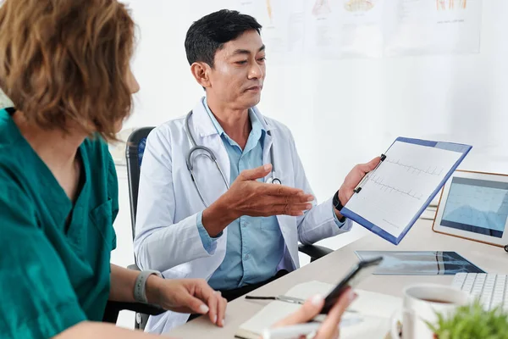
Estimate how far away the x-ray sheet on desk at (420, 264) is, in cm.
129.1
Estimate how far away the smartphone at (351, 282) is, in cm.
64.7
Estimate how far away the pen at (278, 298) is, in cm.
102.5
